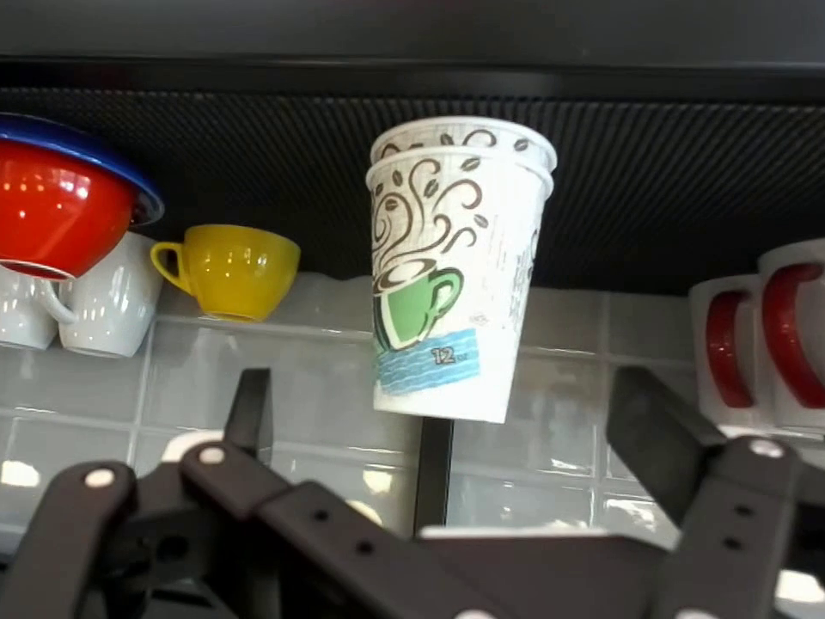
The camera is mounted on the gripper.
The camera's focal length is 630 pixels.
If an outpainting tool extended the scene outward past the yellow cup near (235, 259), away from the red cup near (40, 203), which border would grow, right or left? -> right
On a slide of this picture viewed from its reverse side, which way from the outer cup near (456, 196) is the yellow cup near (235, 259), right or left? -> right
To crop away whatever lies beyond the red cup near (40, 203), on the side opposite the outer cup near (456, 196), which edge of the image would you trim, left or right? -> left
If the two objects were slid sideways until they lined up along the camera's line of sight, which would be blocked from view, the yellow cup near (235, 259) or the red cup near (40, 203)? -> the yellow cup
